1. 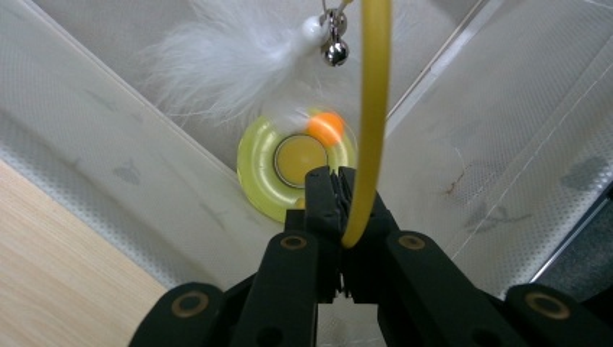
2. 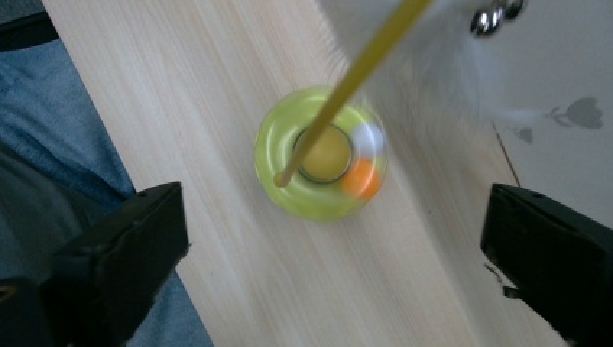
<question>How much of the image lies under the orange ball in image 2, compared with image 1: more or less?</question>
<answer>Less</answer>
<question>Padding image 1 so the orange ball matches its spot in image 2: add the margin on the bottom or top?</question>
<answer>Top</answer>
